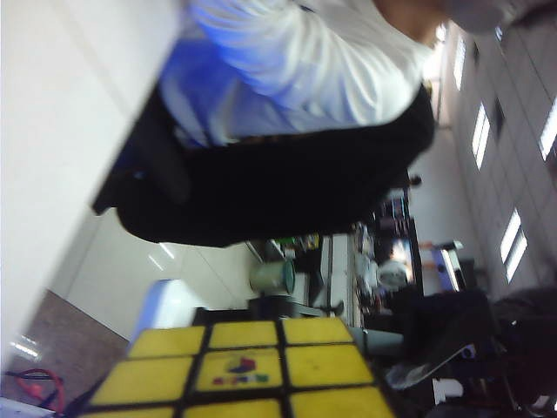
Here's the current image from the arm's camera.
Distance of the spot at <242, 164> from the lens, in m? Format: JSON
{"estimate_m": 0.80}

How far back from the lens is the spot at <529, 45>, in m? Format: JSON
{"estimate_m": 3.32}

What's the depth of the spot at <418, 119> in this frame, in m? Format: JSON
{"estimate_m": 0.79}

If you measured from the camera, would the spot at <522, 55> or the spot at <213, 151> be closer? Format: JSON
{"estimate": "spot at <213, 151>"}

